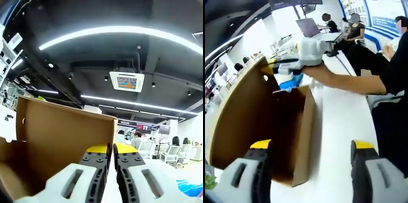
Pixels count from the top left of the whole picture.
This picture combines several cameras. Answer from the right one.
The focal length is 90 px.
- Would you say the white worktop at 346,123 sits under 34 cm away from the camera?
- yes
- Tell me the distance from the viewpoint to the spot at 348,72.
- 39.6 cm
- Out of the spot at 378,90 and the spot at 258,44, which one is the farther away?
- the spot at 258,44
- Which is the closer of the two, the spot at 366,85 or the open shoe box at 253,127?
- the open shoe box at 253,127
- How far from the spot at 242,56 is the white worktop at 346,123?
- 593.5 cm
- Which of these two is further from the camera: the spot at 285,136, the spot at 302,66?
- the spot at 285,136
